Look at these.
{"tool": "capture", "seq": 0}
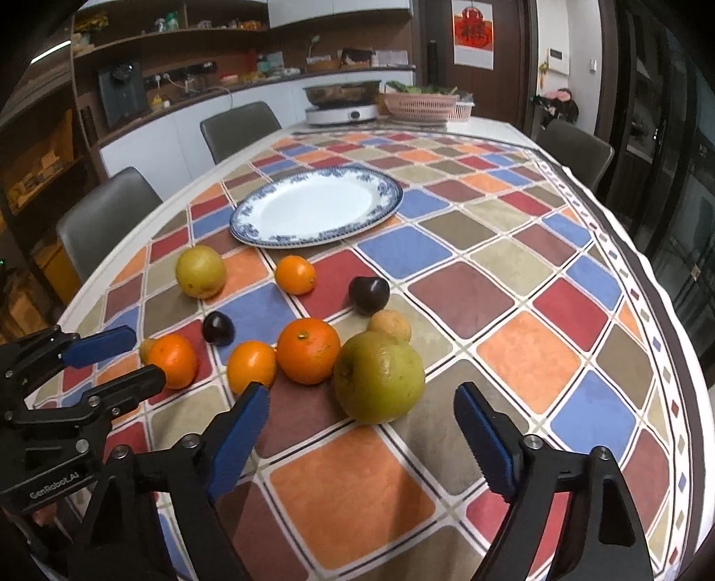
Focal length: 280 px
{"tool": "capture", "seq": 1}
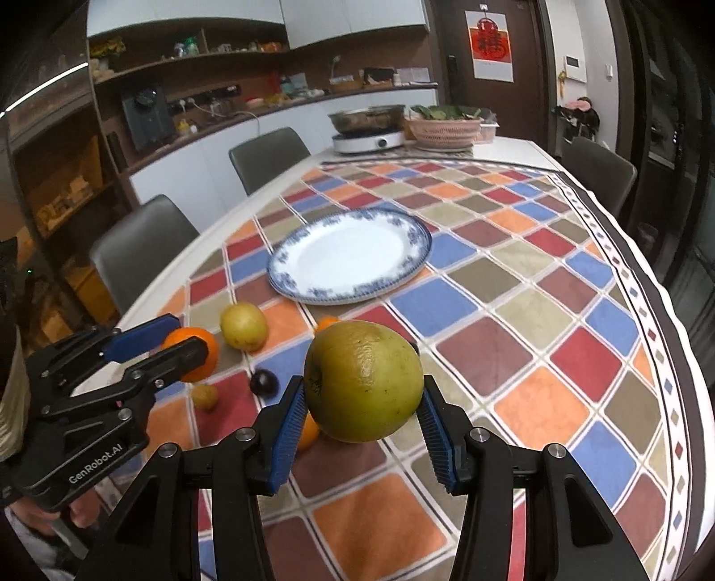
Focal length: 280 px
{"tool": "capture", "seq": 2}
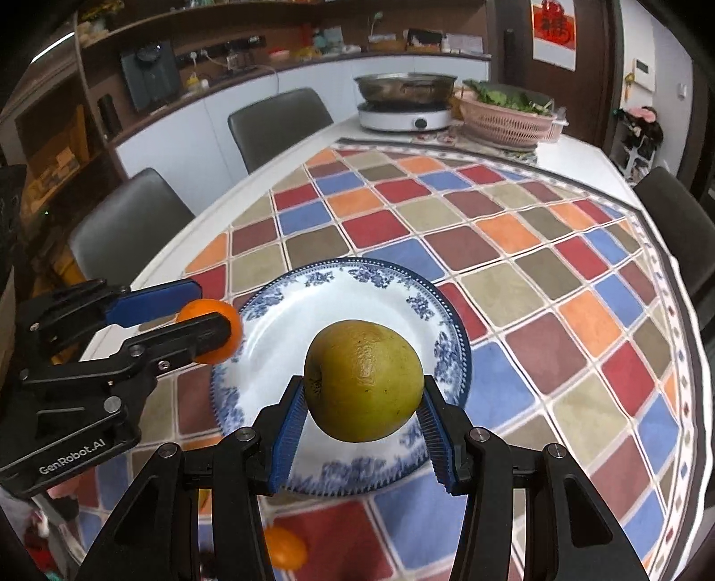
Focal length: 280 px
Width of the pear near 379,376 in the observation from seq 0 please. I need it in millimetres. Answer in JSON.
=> {"estimate_mm": 47}
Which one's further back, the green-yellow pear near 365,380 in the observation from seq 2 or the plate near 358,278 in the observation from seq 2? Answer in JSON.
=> {"estimate": "plate"}
